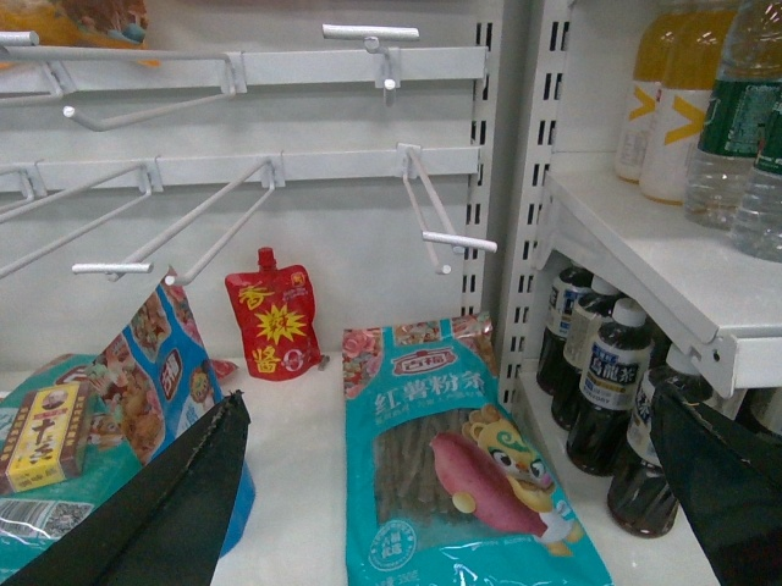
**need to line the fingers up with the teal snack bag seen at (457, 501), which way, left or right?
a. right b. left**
a.

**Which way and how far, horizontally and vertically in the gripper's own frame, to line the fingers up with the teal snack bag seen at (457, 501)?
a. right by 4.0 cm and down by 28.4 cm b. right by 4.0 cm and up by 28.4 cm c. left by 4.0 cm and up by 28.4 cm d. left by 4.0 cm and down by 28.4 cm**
a.

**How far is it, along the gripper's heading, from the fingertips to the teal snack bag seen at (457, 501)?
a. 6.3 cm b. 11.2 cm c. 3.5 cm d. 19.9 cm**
d.

